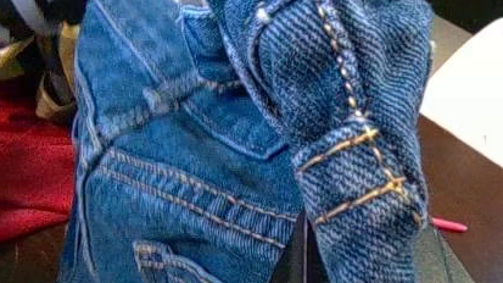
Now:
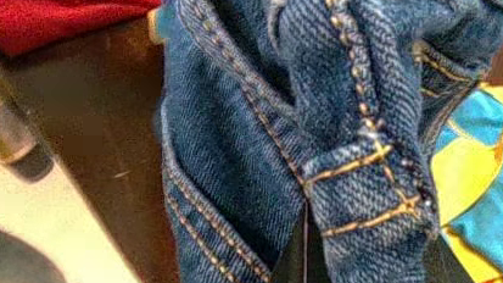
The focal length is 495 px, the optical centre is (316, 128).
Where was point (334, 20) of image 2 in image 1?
moved
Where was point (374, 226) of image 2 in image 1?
moved
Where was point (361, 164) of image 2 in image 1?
moved
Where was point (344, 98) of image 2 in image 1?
moved
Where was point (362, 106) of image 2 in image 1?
moved
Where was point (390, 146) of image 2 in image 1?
moved
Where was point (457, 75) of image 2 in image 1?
moved
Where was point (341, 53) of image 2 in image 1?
moved
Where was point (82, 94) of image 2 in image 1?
out of view
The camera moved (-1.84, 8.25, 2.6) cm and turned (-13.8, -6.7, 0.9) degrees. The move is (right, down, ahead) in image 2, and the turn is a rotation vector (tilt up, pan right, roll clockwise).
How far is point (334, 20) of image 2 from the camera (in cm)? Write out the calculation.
Same point in image 1: it moved, so can't triangulate
Depth ≈ 6.7 cm
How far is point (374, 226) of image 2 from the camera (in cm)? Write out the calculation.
Same point in image 1: it moved, so can't triangulate
Depth ≈ 6.4 cm
